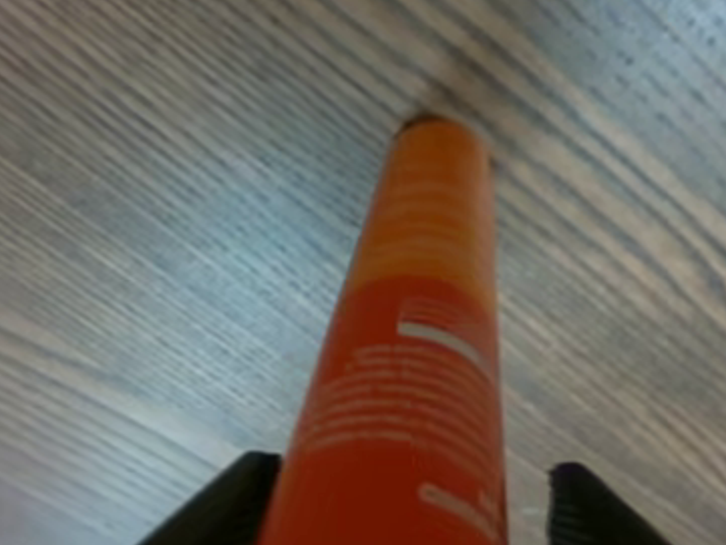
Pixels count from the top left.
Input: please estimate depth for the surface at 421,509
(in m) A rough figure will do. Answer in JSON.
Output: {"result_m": 0.07}
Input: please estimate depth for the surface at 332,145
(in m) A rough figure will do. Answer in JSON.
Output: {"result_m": 0.17}
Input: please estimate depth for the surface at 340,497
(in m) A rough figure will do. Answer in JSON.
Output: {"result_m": 0.07}
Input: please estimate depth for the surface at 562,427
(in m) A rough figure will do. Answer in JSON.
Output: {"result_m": 0.20}
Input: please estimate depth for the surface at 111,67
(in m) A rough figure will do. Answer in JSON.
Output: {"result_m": 0.17}
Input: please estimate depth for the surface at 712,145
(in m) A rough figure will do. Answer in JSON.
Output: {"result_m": 0.15}
